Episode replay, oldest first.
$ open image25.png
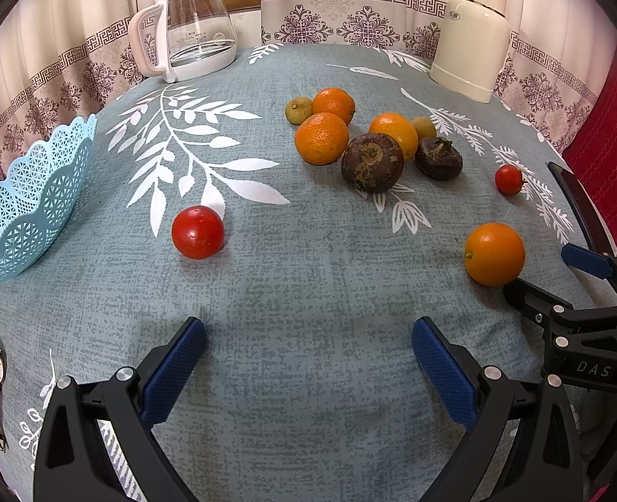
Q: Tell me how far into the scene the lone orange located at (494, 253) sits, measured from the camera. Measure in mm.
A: 107
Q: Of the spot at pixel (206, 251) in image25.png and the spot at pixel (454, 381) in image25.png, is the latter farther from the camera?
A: No.
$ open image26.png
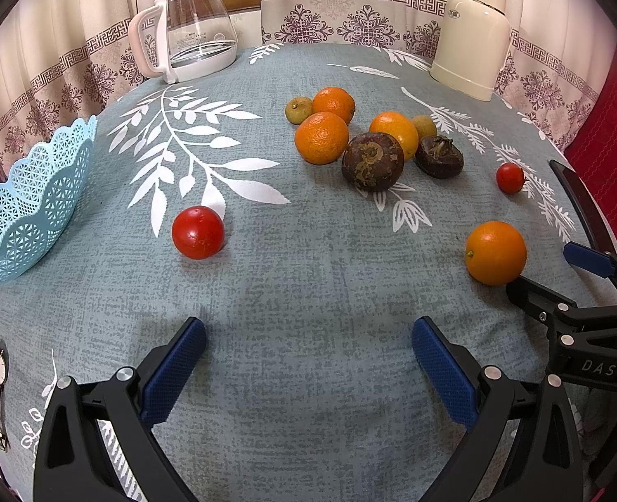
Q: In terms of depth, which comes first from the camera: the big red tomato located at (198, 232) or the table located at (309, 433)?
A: table
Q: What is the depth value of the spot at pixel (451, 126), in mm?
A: 219
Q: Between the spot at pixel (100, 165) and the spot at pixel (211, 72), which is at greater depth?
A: spot at pixel (211, 72)
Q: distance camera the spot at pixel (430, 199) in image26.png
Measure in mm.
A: 158
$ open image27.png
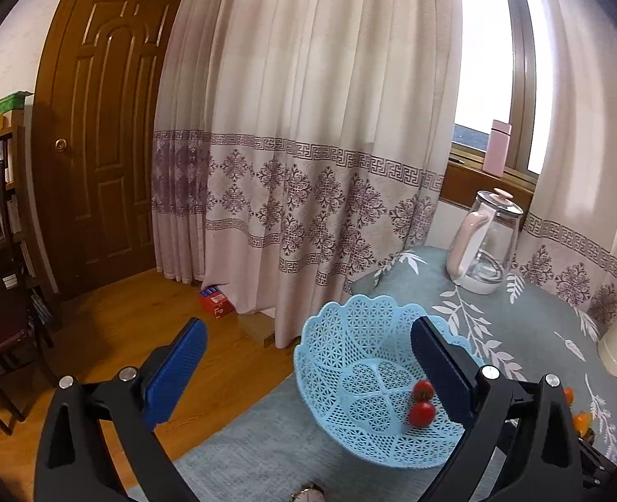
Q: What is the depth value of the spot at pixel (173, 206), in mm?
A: 1215
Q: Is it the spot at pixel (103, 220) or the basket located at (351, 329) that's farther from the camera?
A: spot at pixel (103, 220)
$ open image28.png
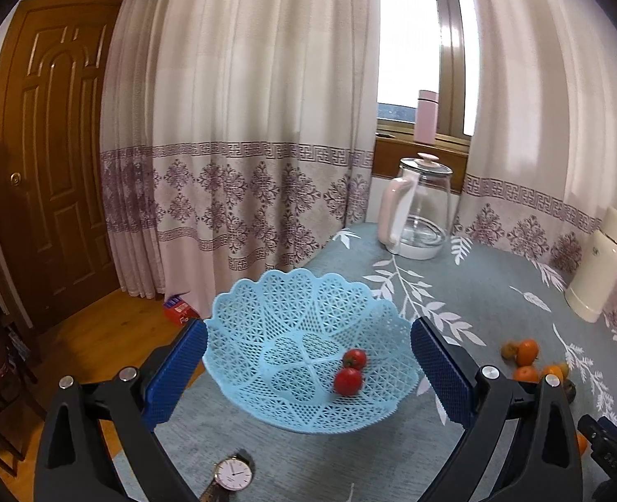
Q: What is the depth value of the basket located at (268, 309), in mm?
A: 303
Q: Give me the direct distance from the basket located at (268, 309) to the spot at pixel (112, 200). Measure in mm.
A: 1293
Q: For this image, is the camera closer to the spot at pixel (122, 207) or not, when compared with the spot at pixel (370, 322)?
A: No.
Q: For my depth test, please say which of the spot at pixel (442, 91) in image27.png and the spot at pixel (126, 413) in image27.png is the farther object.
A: spot at pixel (442, 91) in image27.png
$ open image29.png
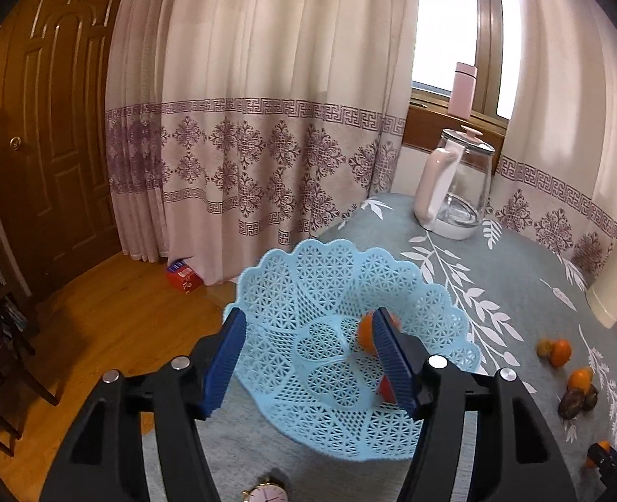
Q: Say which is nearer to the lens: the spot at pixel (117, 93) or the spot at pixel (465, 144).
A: spot at pixel (465, 144)
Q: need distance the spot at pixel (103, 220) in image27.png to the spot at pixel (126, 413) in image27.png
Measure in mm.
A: 1647
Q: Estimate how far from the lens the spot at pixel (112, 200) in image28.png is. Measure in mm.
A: 1044
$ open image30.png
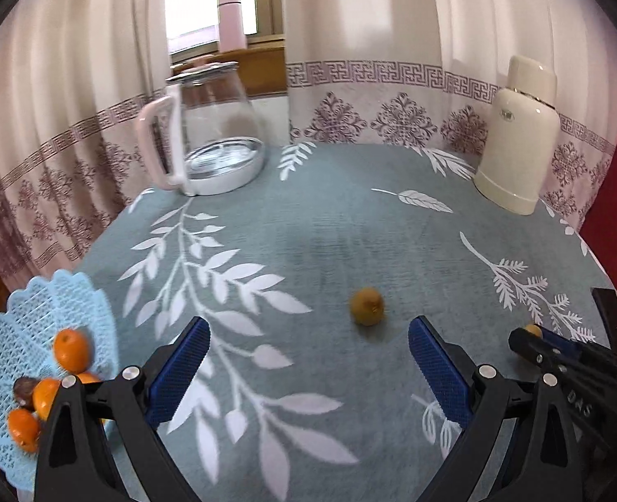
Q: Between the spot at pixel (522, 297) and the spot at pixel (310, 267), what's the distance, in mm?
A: 220
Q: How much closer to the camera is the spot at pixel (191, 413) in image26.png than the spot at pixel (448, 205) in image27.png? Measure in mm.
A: 563
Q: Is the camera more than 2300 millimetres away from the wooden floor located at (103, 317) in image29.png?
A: No.
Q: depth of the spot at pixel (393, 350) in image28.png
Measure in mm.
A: 255
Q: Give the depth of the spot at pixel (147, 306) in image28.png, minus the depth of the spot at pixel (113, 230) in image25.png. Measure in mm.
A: 1142
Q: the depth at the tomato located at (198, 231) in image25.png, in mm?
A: 118
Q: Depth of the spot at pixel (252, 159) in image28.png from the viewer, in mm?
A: 764
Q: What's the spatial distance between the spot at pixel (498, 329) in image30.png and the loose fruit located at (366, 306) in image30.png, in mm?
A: 126
